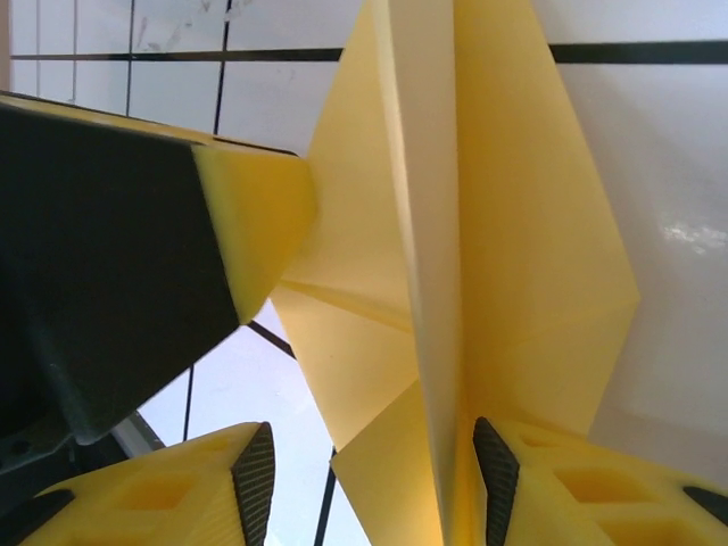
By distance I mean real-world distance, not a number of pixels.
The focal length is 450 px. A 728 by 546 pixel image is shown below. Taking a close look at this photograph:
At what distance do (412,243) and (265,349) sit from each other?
114 millimetres

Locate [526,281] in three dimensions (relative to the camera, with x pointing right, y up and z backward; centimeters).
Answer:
(3.6, -0.1, -10.0)

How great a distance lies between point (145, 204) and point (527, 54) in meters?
0.083

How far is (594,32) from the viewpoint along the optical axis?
0.089 meters

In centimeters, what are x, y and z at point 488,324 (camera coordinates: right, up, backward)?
(3.0, -1.1, -10.7)

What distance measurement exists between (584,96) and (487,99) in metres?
0.021

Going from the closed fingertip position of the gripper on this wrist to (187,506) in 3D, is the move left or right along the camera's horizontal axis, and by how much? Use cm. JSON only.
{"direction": "left", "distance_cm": 2.6}

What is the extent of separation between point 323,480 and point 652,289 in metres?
0.119

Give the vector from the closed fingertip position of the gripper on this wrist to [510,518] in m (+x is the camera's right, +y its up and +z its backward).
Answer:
(0.021, -0.003, 0.023)

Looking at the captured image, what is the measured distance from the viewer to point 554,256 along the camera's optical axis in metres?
0.096

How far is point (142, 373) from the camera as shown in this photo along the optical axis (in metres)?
0.079

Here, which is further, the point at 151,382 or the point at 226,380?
the point at 226,380

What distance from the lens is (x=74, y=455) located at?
30.9 cm

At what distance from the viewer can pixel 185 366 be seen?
3.30 inches

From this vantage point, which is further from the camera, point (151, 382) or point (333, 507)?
point (333, 507)

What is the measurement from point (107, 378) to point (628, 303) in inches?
3.82

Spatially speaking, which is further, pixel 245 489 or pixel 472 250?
pixel 472 250

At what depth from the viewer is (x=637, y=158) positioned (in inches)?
3.36

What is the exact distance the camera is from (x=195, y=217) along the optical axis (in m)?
0.076

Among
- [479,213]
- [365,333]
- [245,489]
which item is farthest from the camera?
[365,333]

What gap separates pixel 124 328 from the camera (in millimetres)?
74

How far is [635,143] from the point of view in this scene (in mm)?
86

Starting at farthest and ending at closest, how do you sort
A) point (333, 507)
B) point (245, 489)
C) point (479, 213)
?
point (333, 507)
point (479, 213)
point (245, 489)

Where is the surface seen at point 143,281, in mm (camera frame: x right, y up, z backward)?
(-36, -1, -74)

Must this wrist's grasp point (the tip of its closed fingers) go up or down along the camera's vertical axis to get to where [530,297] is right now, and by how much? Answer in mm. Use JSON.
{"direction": "up", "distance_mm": 30}

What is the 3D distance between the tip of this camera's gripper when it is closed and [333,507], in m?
0.075

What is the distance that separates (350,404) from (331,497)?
0.137 feet
